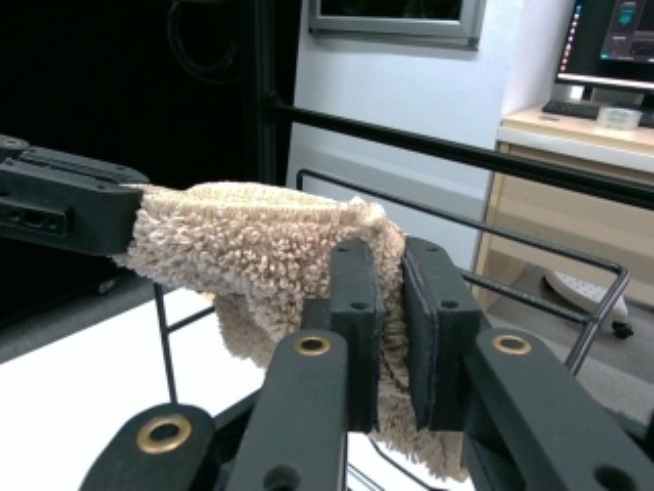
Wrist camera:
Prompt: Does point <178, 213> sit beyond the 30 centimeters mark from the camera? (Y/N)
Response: N

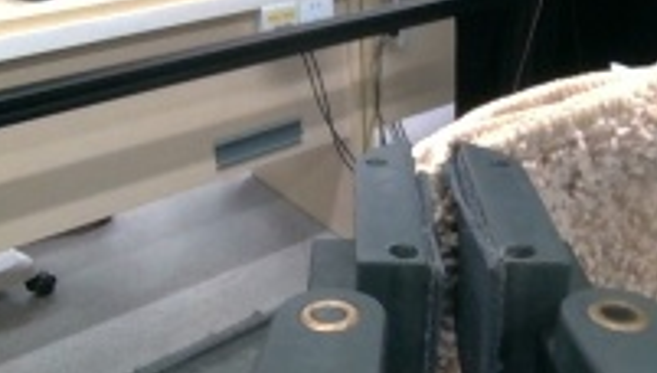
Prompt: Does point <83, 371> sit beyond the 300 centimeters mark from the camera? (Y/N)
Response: N

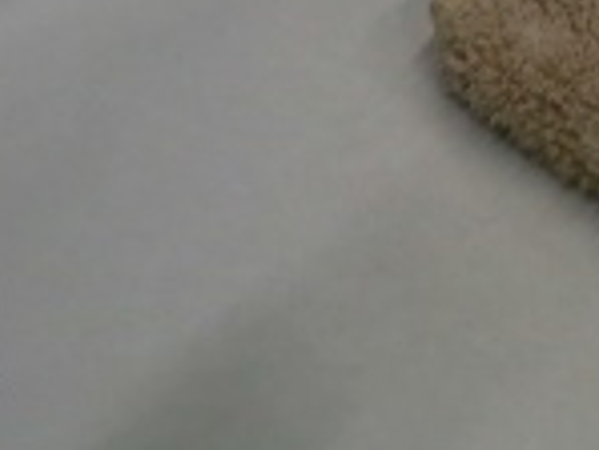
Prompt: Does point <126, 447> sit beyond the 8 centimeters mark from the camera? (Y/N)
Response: Y

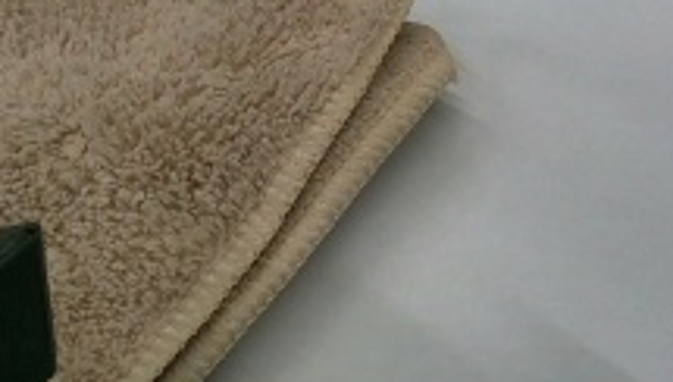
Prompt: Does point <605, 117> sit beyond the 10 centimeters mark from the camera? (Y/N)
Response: Y

